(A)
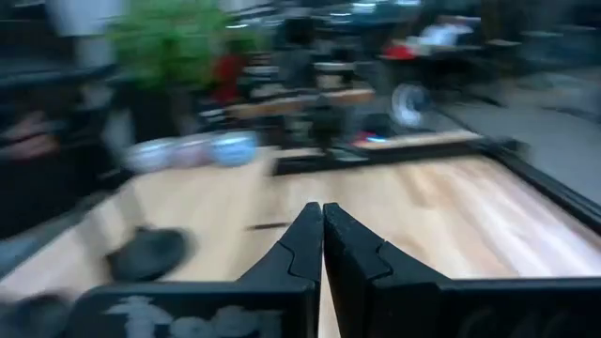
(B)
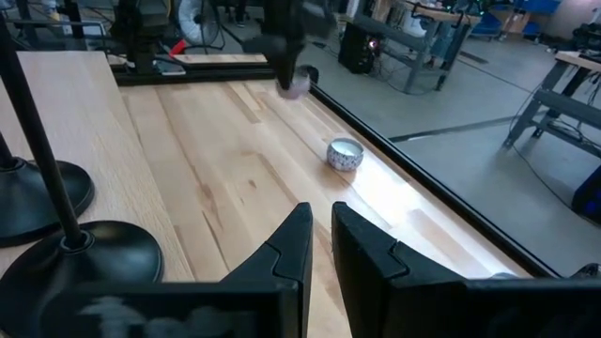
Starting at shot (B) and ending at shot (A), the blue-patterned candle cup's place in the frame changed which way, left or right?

Left

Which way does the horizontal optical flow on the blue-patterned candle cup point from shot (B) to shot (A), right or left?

Left

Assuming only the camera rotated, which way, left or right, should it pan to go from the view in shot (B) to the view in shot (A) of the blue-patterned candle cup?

Right

